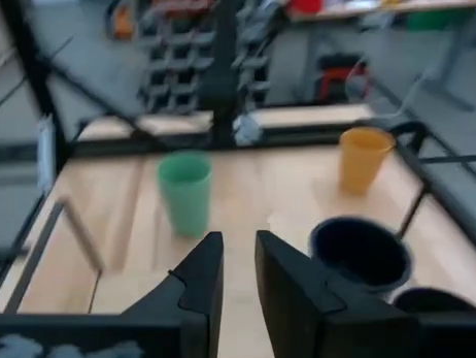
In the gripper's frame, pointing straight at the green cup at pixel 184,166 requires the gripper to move down.
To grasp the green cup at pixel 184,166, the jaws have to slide left.
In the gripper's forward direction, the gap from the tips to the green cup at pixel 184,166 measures 41.3cm.
